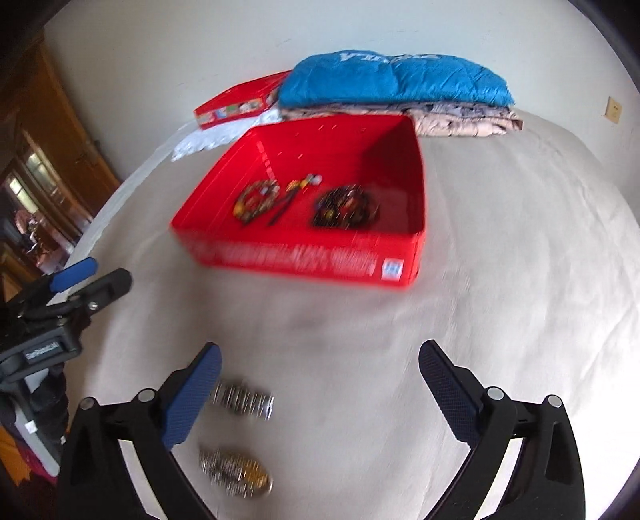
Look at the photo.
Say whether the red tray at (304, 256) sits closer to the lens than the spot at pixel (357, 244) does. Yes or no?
no
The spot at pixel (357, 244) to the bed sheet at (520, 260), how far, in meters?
0.186 meters
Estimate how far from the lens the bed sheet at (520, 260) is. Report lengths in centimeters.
19.5 centimeters
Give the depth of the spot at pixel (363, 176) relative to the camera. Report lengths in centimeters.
30.8 centimeters
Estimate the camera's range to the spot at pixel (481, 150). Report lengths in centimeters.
30.4 centimeters
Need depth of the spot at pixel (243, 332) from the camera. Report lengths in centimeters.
21.6 centimeters
